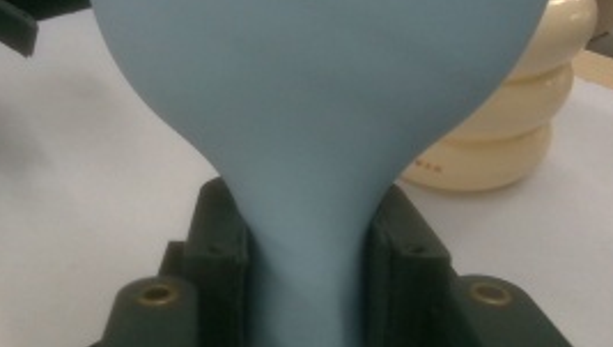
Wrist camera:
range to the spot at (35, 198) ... 26 centimeters
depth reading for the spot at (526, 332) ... 7 centimeters
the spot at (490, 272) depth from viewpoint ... 23 centimeters
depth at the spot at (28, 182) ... 27 centimeters
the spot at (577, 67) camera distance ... 43 centimeters
